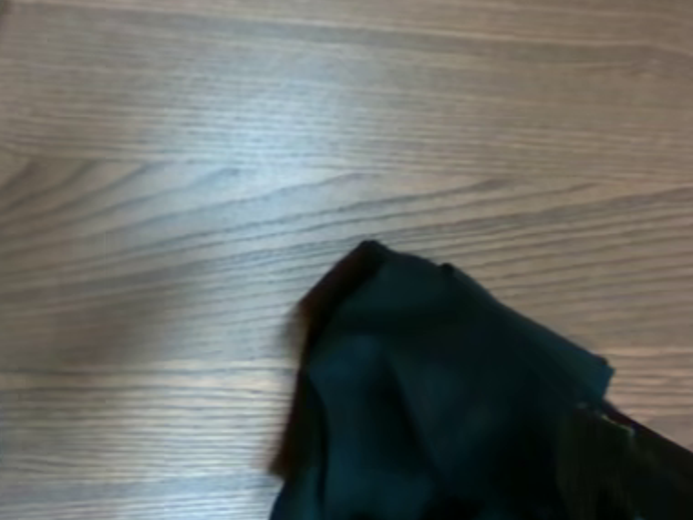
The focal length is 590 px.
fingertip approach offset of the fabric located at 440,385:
192 millimetres
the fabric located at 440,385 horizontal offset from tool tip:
right by 91 millimetres
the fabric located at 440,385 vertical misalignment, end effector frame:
down by 167 millimetres
